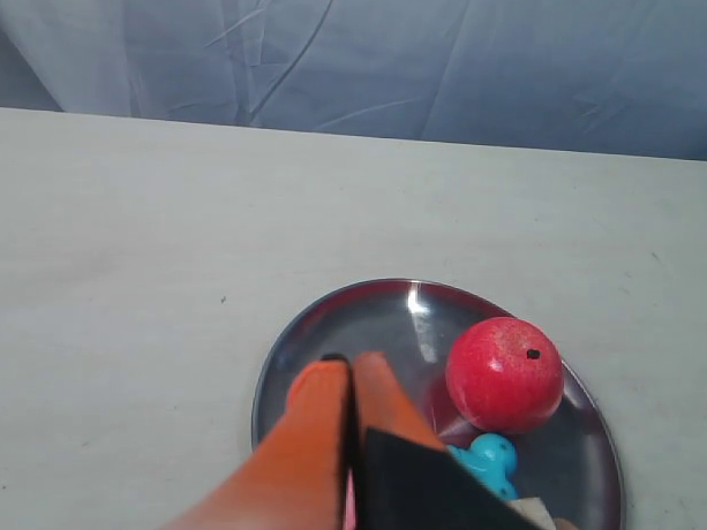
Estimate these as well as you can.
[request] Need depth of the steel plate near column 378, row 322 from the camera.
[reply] 450 mm
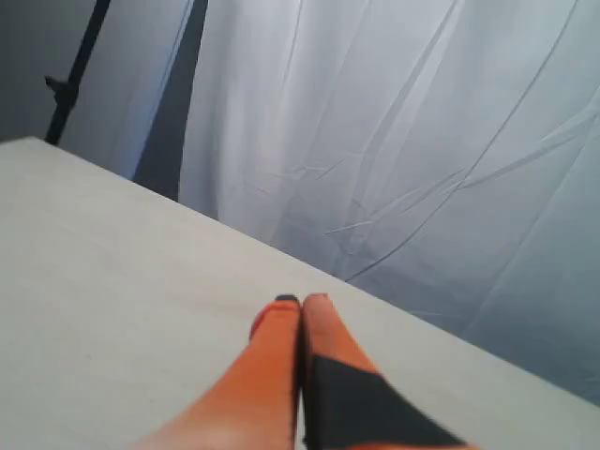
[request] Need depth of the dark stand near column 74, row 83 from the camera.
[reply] 606 mm
